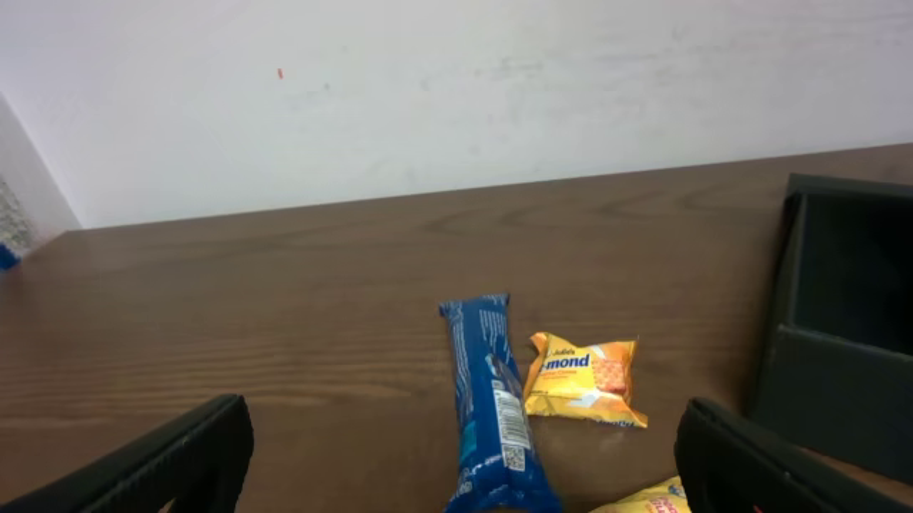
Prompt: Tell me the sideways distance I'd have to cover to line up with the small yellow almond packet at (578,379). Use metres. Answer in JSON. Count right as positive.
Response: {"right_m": 0.072}

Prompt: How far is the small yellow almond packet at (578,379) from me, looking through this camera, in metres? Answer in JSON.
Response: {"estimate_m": 0.278}

